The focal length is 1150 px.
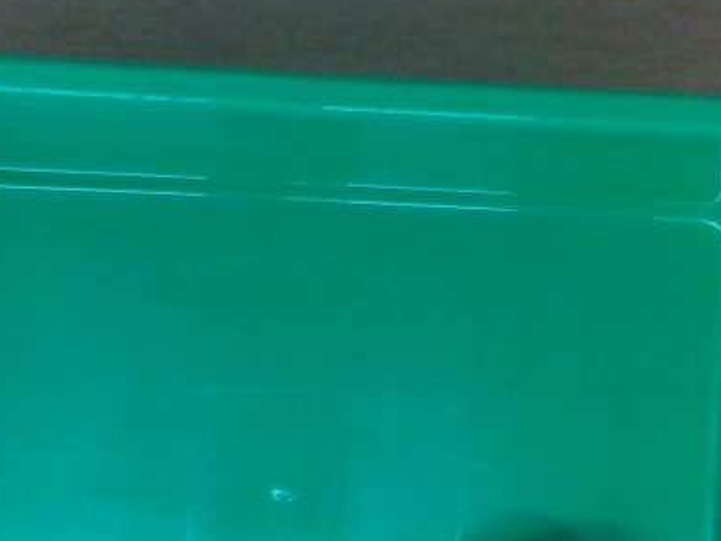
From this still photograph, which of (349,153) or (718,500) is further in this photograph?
(718,500)

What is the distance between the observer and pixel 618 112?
1.065 ft

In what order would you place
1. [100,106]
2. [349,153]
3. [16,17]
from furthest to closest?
[16,17] > [349,153] > [100,106]

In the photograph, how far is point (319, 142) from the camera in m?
0.36

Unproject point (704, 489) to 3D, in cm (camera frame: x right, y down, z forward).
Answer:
(13.7, 8.7, 46.9)

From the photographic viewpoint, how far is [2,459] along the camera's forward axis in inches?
17.20

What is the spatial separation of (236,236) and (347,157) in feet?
0.25

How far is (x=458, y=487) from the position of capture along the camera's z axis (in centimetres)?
45.8

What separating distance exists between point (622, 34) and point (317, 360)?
17.6 cm

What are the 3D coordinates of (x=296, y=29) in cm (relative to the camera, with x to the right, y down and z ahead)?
(-2.5, -9.4, 44.5)

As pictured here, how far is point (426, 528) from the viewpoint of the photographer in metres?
0.46

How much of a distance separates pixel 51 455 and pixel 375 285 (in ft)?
0.46

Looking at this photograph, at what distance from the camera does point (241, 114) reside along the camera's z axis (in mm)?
322

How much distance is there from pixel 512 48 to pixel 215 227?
0.14 meters

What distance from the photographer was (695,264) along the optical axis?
1.518 ft

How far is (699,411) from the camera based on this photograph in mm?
467

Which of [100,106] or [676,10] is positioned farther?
[676,10]

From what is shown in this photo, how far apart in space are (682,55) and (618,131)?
0.15 meters

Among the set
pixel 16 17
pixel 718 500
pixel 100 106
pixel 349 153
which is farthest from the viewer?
pixel 718 500

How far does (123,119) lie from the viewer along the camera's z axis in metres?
0.34

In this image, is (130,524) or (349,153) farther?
(130,524)

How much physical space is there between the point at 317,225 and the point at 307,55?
0.217 feet

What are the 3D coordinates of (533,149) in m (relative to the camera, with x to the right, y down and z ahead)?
(0.054, -0.037, 0.359)
